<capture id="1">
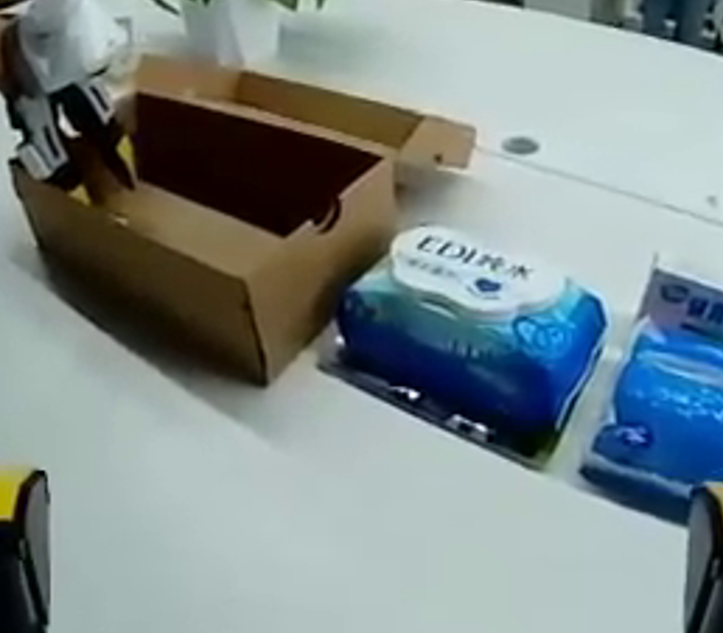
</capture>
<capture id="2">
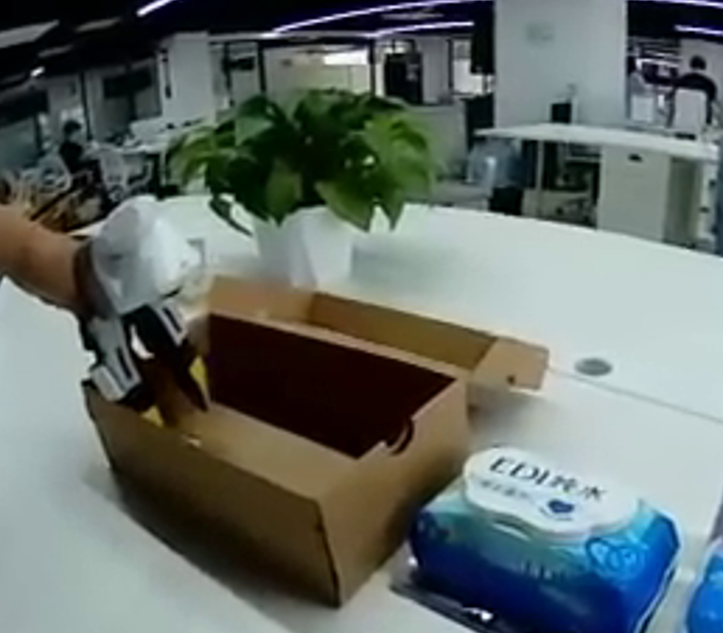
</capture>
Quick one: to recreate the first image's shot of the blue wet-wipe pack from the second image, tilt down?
yes
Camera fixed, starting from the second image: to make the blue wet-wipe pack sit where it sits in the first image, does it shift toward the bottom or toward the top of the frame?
toward the top
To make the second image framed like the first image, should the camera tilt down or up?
down
